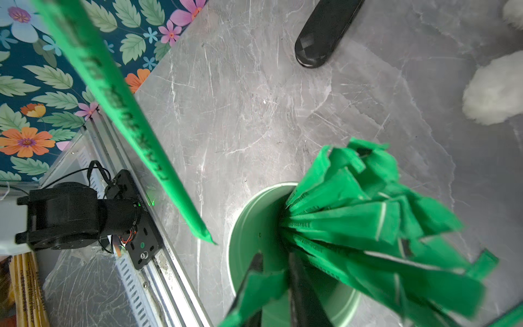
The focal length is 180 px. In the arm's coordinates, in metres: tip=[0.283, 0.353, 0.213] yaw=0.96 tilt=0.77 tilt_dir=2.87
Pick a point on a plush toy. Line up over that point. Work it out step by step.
Plush toy: at (482, 101)
Spot straight below the gripper: (310, 228)
Offset right in the image ~ 0.203 m
Offset up in the image ~ 0.136 m
Image right, in the arm's axes = (cos(yaw), sin(yaw)) = (cos(0.96), sin(0.96)) = (0.574, 0.819)
Image up, in the arm's axes = (-sin(yaw), cos(yaw)) = (-0.819, 0.574)
Move = offset right * image right + offset up * image up = 0.203 * (0.574, 0.819) + 0.136 * (-0.819, 0.574) = (0.005, 0.244) m
Target = tip + move = (0.283, 0.353) + (0.005, 0.244) = (0.288, 0.597) m
Length of the move = sqrt(0.005**2 + 0.244**2) = 0.244 m
Lined up before moving (within 0.02 m)? 0.244 >= 0.02, so no
